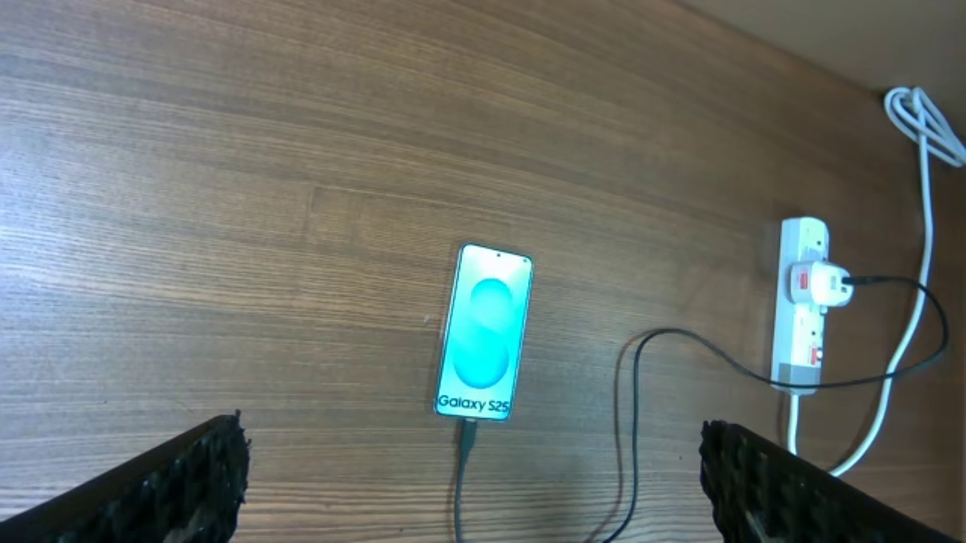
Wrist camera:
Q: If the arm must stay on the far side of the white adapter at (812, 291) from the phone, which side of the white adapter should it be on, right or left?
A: right
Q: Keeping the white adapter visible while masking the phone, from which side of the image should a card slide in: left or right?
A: left
